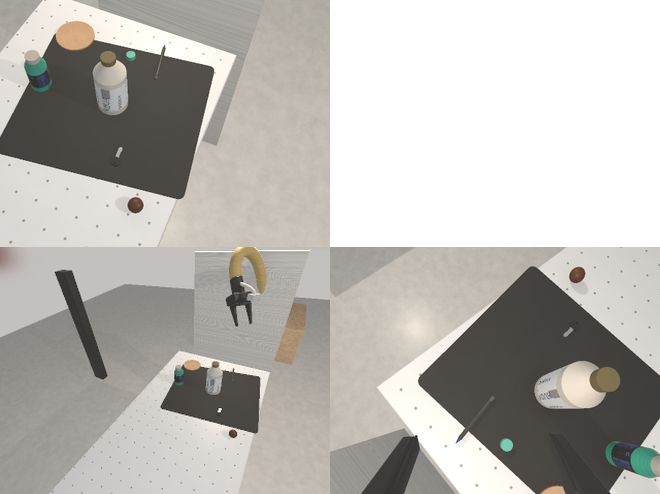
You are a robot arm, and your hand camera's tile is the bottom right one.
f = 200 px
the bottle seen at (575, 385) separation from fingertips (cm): 21
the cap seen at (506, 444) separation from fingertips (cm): 27
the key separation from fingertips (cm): 39
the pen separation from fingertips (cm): 27
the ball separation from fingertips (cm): 44
